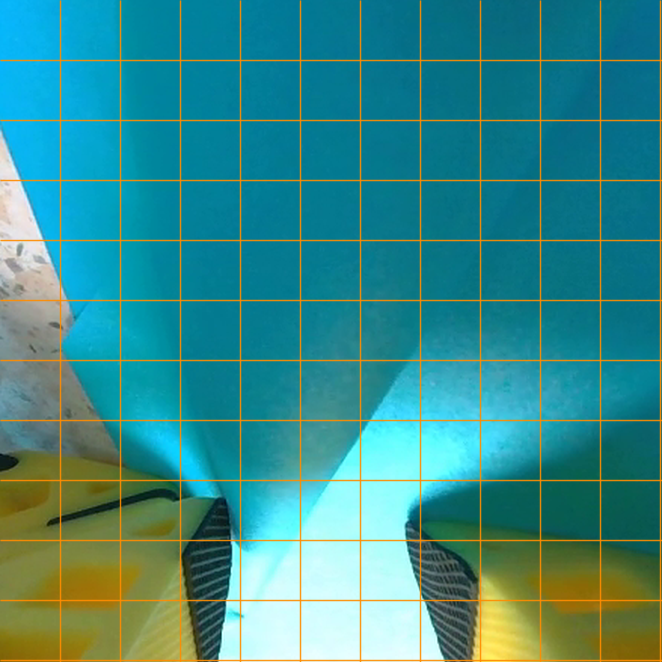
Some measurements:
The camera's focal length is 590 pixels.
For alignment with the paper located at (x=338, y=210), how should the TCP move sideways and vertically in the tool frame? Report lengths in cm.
Right by 0.0 cm and up by 5.5 cm.
